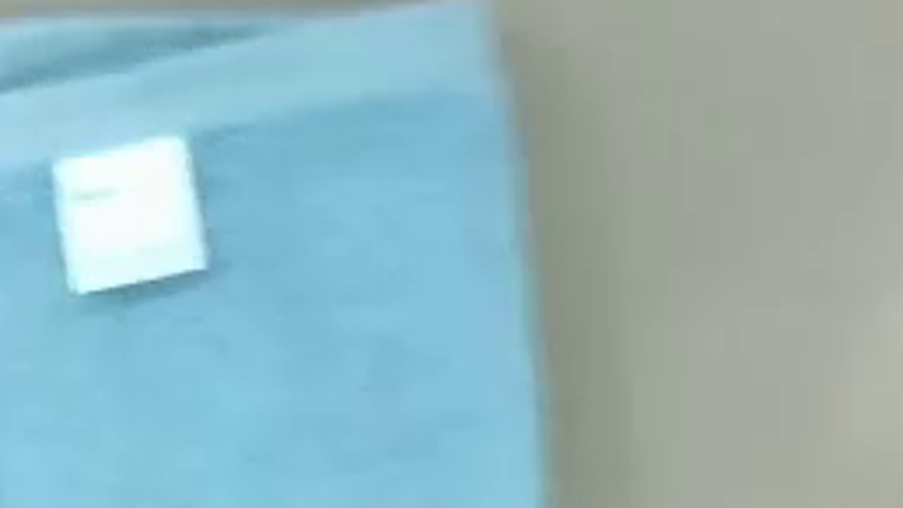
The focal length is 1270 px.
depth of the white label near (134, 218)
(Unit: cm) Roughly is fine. approximately 29 cm
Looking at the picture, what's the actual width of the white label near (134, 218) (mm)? approximately 35 mm
